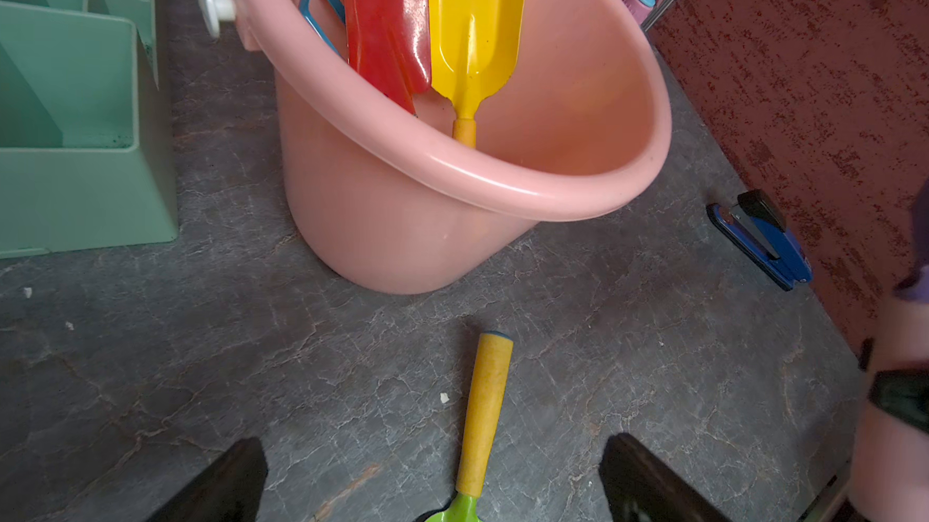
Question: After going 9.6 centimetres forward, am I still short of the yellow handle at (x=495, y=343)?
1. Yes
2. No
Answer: 1

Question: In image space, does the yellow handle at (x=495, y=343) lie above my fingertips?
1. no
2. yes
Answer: 2

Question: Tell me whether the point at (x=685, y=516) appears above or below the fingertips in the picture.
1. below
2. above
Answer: 1

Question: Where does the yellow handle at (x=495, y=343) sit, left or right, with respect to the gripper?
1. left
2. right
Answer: 2

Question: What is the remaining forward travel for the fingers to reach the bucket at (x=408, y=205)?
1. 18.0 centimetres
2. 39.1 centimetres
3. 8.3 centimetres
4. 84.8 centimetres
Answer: 3

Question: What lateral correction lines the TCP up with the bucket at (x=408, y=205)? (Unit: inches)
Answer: left 0.4 inches

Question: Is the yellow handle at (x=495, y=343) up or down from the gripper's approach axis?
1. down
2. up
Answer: 1

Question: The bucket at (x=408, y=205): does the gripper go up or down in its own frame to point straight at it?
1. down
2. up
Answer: 2

